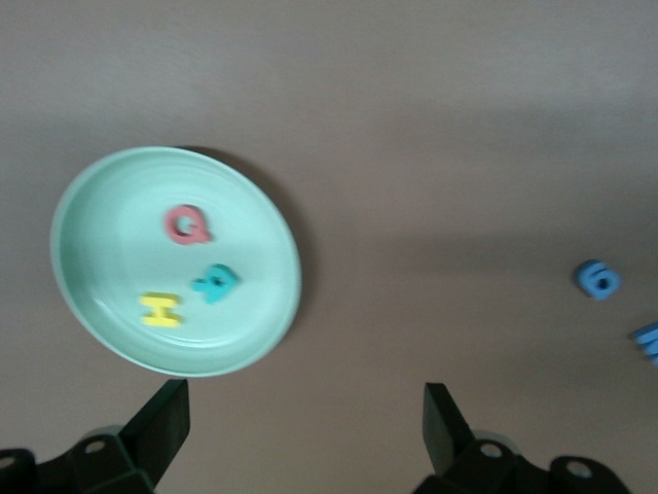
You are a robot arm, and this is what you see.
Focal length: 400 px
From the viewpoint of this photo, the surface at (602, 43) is 277 mm away.
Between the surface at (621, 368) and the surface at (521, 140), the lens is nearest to the surface at (521, 140).
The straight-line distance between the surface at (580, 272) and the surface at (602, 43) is 173 mm.
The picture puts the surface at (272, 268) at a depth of 334 mm.
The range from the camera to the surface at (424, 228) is 328 mm.
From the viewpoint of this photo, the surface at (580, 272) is 332 mm away.
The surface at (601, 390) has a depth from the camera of 375 mm.
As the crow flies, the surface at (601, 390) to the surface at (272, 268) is 331 mm.
